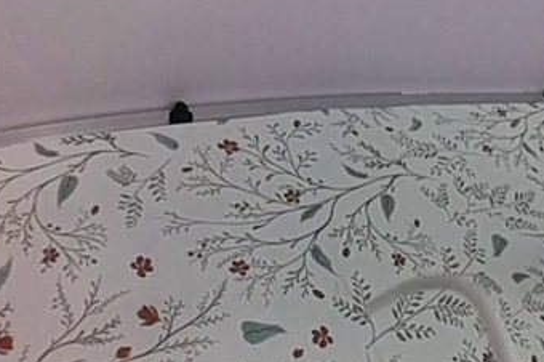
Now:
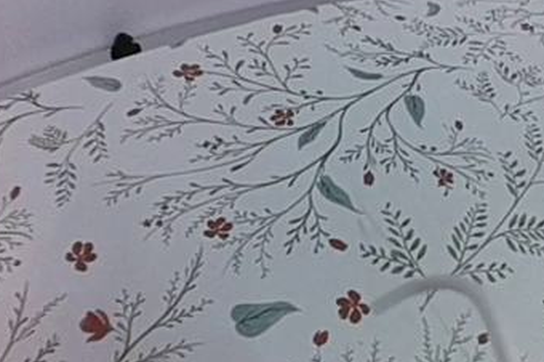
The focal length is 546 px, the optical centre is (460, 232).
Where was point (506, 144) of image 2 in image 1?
[448, 242]
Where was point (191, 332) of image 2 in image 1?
[213, 332]
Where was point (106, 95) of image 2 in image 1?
[167, 151]
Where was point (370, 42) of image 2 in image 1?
[363, 146]
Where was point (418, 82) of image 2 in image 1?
[393, 185]
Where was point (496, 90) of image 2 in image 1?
[450, 199]
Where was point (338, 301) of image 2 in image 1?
[313, 332]
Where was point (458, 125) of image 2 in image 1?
[416, 223]
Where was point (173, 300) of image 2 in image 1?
[203, 309]
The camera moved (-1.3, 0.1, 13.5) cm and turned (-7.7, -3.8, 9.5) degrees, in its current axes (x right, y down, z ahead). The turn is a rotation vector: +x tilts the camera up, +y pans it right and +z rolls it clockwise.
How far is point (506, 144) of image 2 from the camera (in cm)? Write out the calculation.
In image 1: (448, 242)
Lens distortion: small
With the camera's turn undone = (448, 242) rotated by (7.7, 3.8, -9.5) degrees = (480, 167)
Parallax in x = 480 - 506 = -26 px
Pixels from centre = 480 - 460 = 20 px
Depth = (focal length * move right - pixels from centre * move ahead) / parallax = (546 * (-1.3) - 20 * 13.5) / (-26) = (-709.8 - 270) / (-26) = -979.8 / (-26) = 37.7 cm
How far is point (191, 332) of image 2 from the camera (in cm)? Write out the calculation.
In image 1: (213, 332)
Lens distortion: too large to triangulate
Depth ≈ 22.8 cm
